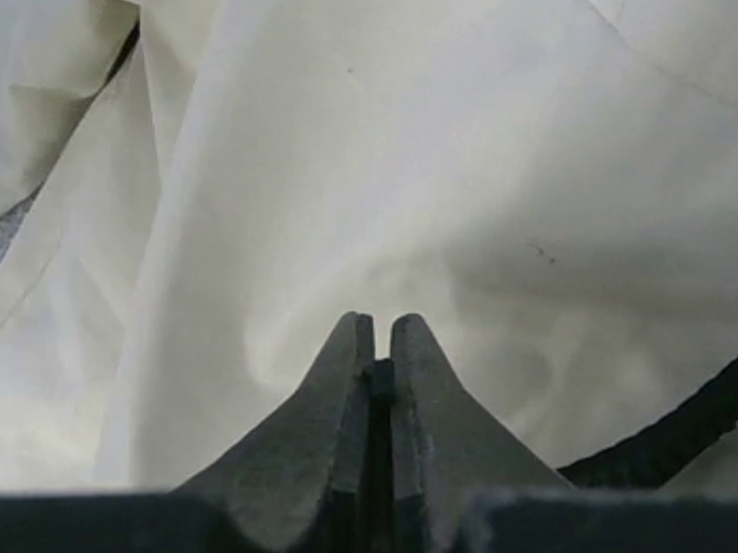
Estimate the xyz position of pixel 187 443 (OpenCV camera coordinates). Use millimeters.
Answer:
(-41, 37, 210)

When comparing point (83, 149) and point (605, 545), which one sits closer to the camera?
point (605, 545)

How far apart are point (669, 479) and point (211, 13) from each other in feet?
0.536

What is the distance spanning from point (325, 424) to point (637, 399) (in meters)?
0.066

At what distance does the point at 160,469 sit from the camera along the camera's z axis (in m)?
0.214

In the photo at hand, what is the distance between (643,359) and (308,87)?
92mm

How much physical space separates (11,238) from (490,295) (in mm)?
280

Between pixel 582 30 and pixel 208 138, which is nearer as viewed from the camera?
pixel 582 30

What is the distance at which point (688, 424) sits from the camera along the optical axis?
0.134 m

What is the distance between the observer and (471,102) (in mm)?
162

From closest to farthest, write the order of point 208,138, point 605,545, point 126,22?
point 605,545 < point 208,138 < point 126,22

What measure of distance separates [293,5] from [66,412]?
16.6 centimetres

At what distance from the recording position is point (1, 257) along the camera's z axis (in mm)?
383

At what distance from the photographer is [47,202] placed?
1.075 feet

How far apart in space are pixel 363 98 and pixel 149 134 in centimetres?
11.2

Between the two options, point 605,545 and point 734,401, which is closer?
point 605,545

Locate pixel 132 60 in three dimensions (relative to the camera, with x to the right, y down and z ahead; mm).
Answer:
(-75, -69, 290)

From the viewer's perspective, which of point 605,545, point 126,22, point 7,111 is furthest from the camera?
point 7,111

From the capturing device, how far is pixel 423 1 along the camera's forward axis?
0.178 metres

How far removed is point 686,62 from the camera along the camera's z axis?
0.135 metres

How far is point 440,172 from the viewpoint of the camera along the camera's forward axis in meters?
0.161

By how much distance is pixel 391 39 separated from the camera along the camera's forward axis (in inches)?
7.17

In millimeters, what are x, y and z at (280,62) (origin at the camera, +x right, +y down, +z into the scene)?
(-19, -46, 195)
